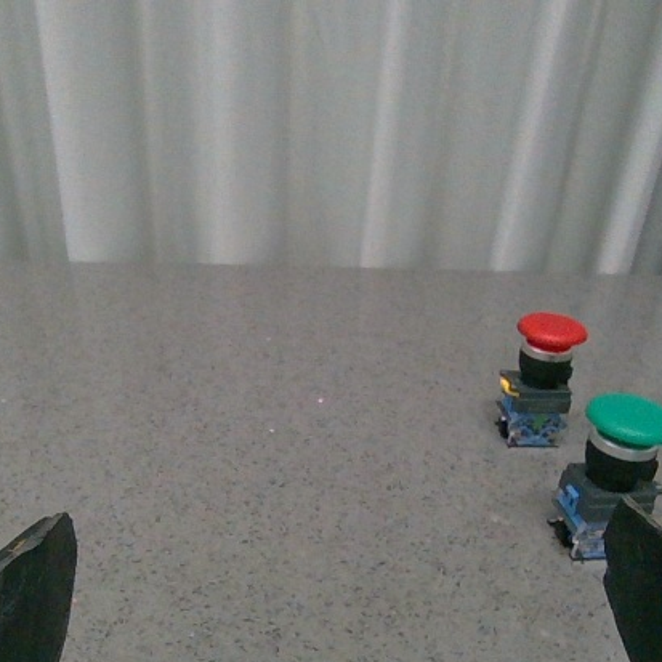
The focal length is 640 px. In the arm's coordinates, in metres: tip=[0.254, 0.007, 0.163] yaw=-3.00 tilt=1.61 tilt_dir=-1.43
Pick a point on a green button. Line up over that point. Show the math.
Green button: pixel (632, 420)
Where the gripper would land: below the image
Gap right in the image ≈ 0.152 m
Gap up in the image ≈ 0.162 m
Image right, in the arm's axes = (cos(yaw), sin(yaw)) = (cos(-3.00), sin(-3.00)) = (-0.990, -0.141)
Image up, in the arm's axes = (-sin(yaw), cos(yaw)) = (0.141, -0.990)
Move = gap right × image right + gap up × image up = 0.152 × (-0.990, -0.141) + 0.162 × (0.141, -0.990) = (-0.128, -0.182) m
Target = tip + move = (0.254, 0.007) + (-0.128, -0.182) = (0.126, -0.175) m
Distance to move = √((-0.128)² + (-0.182)²) = 0.223 m
Already lined up (within 0.02 m)? 0.223 ≥ 0.02, so no
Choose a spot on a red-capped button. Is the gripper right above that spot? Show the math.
Red-capped button: pixel (553, 332)
Where the gripper would land: below the image
Gap right in the image ≈ 0.152 m
Gap up in the image ≈ 0.252 m
Image right, in the arm's axes = (cos(yaw), sin(yaw)) = (cos(-3.00), sin(-3.00)) = (-0.990, -0.141)
Image up, in the arm's axes = (-sin(yaw), cos(yaw)) = (0.141, -0.990)
Move = gap right × image right + gap up × image up = 0.152 × (-0.990, -0.141) + 0.252 × (0.141, -0.990) = (-0.115, -0.271) m
Target = tip + move = (0.254, 0.007) + (-0.115, -0.271) = (0.139, -0.264) m
Distance to move = √((-0.115)² + (-0.271)²) = 0.294 m
Lined up (within 0.02 m)? 0.294 ≥ 0.02, so no
